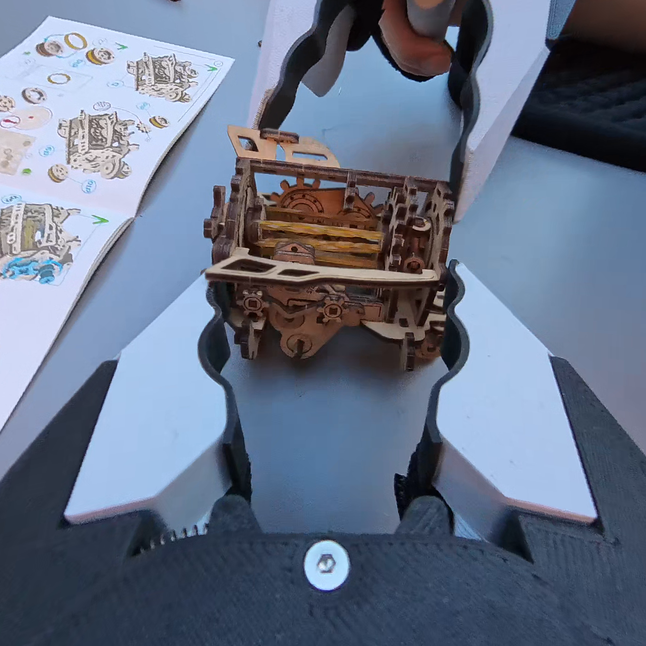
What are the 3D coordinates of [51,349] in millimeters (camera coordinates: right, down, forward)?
(-120, 10, 178)

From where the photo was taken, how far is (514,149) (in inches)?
9.61

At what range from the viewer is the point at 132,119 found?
9.09 inches

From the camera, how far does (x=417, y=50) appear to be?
18.3cm

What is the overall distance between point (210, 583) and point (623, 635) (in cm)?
5.1

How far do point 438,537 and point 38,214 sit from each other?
0.23 m

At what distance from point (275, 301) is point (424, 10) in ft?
0.48

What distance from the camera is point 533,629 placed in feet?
0.15

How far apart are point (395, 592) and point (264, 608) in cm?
1.6

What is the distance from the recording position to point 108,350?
17.9 cm

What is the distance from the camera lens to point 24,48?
261 mm

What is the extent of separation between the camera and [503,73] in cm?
12.2

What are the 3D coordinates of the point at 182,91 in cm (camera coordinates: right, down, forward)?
(-9.3, -15.6, 24.9)

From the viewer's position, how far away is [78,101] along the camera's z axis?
0.776 feet

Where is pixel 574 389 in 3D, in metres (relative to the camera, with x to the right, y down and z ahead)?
(0.053, 0.014, 0.079)

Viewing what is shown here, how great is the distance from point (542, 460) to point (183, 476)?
62 millimetres

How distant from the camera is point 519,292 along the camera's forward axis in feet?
0.66
